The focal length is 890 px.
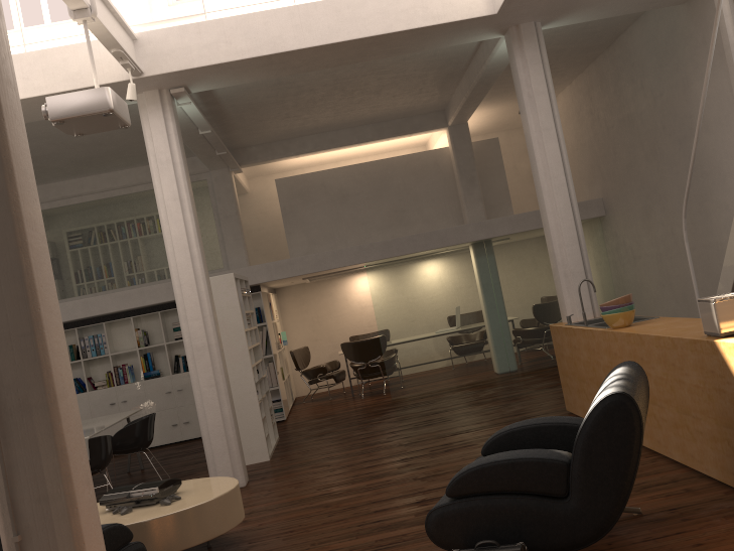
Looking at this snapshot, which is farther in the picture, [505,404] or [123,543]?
[505,404]

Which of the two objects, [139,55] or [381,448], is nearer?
[139,55]

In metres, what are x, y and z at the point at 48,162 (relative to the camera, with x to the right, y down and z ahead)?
(-5.46, -1.94, 15.50)

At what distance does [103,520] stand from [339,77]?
7.96 metres

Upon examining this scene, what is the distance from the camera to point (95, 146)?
15.0 m

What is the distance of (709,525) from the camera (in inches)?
237

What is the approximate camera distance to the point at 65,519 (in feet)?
15.3

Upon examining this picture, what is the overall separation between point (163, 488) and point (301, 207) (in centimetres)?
1066

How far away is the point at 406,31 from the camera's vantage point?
34.9 feet

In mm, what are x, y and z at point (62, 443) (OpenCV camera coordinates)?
(-1586, 877, 4710)

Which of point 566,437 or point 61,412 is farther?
point 566,437

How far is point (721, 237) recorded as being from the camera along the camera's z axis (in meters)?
12.1

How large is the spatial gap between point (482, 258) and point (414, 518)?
9.74 metres

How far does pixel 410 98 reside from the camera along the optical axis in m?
15.9

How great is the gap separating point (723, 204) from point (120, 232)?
11.2m

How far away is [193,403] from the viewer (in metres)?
16.8

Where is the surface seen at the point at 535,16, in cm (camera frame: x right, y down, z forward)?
(209, -322, 1103)

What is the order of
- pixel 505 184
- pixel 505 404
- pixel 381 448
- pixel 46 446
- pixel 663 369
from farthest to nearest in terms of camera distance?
1. pixel 505 184
2. pixel 505 404
3. pixel 381 448
4. pixel 663 369
5. pixel 46 446

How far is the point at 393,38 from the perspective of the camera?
1082cm

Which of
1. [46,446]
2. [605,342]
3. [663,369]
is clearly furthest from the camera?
[605,342]

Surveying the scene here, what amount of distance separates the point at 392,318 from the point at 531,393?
3777 millimetres

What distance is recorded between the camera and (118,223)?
17.5 meters

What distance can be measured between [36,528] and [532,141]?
323 inches
